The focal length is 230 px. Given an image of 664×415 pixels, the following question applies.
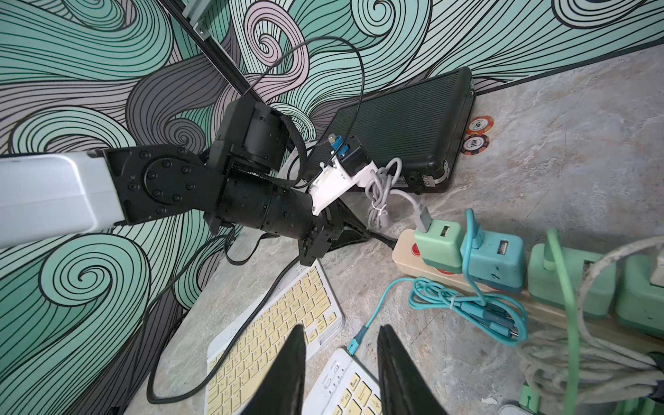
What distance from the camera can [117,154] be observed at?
0.177 metres

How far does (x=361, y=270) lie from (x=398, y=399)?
0.280m

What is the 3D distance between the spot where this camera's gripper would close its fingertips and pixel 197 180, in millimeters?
185

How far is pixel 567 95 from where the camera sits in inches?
12.76

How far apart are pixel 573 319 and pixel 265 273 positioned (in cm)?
43.6

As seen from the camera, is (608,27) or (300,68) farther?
(300,68)

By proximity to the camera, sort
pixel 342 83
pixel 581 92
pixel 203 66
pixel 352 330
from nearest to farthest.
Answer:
pixel 352 330 → pixel 581 92 → pixel 342 83 → pixel 203 66

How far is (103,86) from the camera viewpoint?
47.3 cm

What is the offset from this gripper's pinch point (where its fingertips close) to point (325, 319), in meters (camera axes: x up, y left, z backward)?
(-0.097, 0.017, -0.228)

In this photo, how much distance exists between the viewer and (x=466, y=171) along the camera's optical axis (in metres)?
0.342

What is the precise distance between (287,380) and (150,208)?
0.628 ft

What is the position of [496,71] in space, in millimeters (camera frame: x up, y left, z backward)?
(226, -288, -422)

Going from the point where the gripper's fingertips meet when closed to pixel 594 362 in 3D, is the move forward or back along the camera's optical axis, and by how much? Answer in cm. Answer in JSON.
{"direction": "forward", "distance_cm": 3.4}

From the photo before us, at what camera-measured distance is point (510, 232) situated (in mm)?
261

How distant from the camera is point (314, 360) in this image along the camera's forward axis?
0.973ft

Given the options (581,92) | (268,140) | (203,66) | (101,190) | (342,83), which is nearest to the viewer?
(101,190)

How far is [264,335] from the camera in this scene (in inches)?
14.37

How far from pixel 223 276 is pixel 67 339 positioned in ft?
0.890

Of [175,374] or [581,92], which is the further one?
[175,374]

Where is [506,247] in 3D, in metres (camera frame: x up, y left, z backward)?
(-0.030, -0.130, -0.179)

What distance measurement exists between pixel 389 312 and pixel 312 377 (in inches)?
4.73

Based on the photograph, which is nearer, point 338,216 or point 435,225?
point 435,225

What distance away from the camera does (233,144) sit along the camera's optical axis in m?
0.237

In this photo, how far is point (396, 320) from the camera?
272mm

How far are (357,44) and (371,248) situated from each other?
397mm

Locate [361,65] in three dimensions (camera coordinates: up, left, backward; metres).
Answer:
(0.272, -0.050, -0.488)

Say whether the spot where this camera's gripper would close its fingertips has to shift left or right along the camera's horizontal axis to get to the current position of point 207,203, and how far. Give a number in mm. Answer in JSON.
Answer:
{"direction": "left", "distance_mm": 122}
